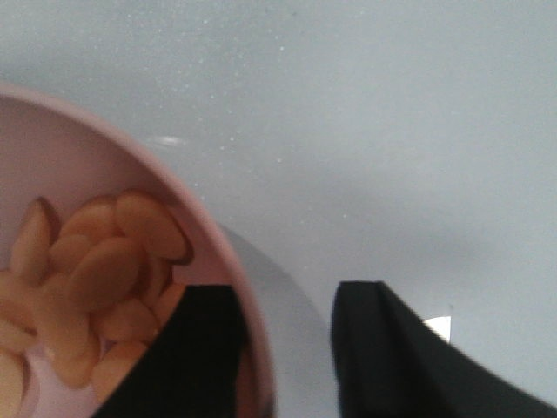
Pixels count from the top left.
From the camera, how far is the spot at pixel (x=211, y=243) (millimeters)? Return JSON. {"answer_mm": 150}
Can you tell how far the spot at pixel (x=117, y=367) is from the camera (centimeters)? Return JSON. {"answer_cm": 14.4}
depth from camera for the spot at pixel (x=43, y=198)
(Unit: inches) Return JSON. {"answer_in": 5.5}
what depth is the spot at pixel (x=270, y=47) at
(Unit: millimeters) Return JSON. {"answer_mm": 154}
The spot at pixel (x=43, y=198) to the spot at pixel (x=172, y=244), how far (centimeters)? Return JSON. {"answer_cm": 4.4}
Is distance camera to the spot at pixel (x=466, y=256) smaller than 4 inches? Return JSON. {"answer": false}
